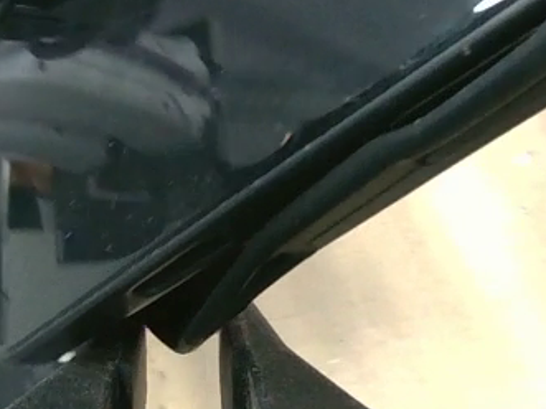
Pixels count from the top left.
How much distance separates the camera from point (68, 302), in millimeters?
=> 113 millimeters
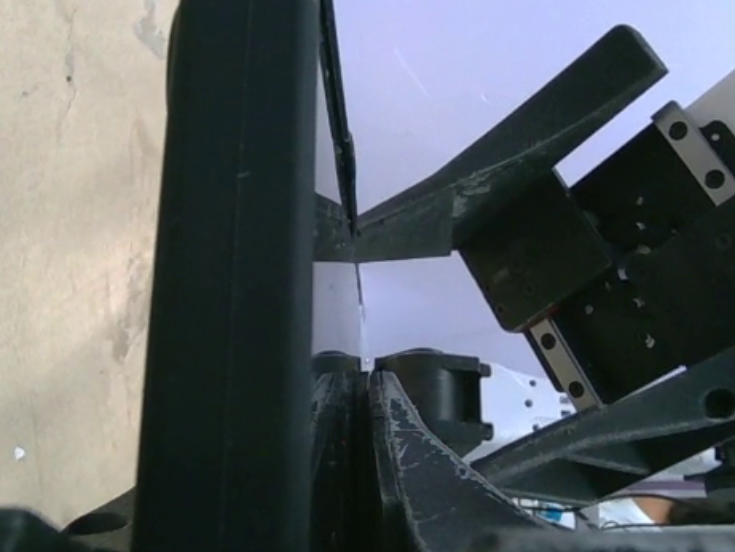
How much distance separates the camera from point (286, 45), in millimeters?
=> 70 millimeters
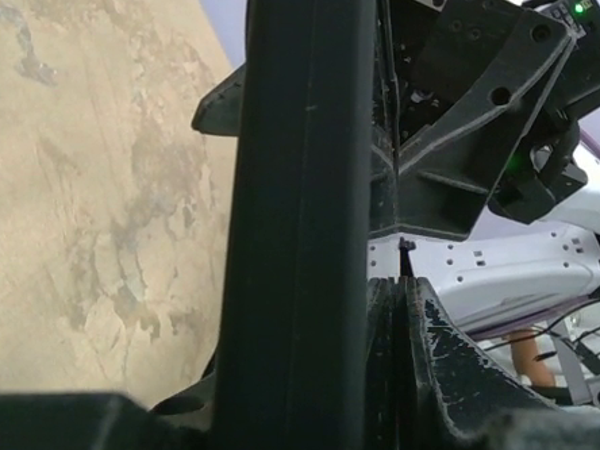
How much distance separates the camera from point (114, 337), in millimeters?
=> 403 millimeters
